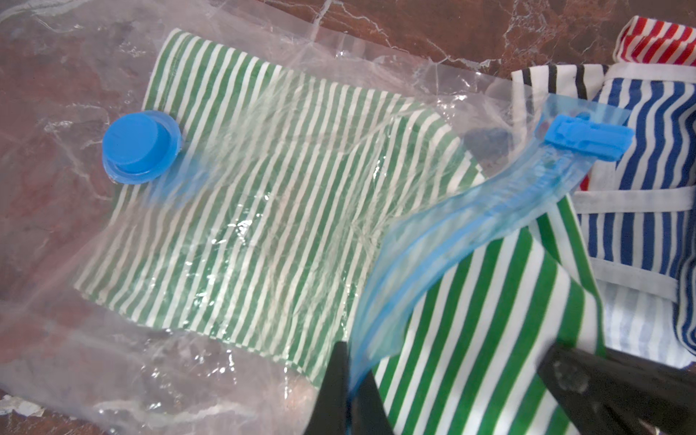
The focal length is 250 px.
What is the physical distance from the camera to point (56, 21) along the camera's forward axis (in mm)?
183

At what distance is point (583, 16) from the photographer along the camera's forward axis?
0.692 feet

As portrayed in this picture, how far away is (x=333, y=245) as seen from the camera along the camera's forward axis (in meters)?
0.18

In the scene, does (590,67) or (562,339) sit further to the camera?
(590,67)

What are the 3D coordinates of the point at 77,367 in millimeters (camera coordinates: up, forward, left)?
(-98, 172, 190)

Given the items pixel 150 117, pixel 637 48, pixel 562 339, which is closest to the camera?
pixel 562 339

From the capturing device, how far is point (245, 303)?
0.577 feet

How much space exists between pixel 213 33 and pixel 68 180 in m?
0.15

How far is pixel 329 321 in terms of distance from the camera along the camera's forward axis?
172 mm

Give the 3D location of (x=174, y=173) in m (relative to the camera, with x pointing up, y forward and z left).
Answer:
(0.030, 0.178, 0.127)

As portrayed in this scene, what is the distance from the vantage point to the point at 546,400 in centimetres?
9.1

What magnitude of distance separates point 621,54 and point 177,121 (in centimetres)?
33.1

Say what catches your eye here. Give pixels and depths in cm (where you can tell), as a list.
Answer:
- round blue valve cap [140, 147]: 15.5 cm
- blue zip strip [454, 226]

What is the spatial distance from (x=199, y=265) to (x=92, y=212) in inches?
3.44

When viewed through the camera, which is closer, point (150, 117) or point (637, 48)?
point (150, 117)

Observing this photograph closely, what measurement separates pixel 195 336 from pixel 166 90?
0.17 meters

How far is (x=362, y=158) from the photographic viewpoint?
18.3 centimetres

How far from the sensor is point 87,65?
0.601 feet
